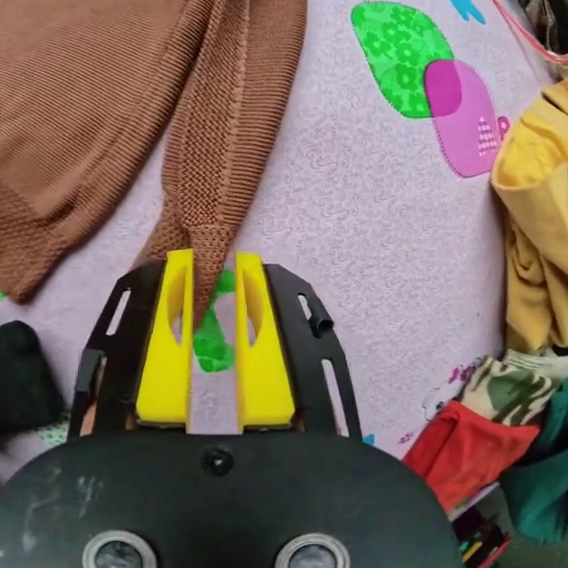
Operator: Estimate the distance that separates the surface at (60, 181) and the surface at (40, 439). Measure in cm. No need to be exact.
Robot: 30 centimetres.
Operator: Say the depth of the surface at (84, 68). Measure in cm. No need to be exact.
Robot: 13 centimetres.
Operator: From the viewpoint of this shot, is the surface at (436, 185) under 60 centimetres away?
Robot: Yes.
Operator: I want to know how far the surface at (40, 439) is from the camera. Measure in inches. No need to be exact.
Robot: 8 inches.
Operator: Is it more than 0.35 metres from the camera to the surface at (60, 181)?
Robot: No.
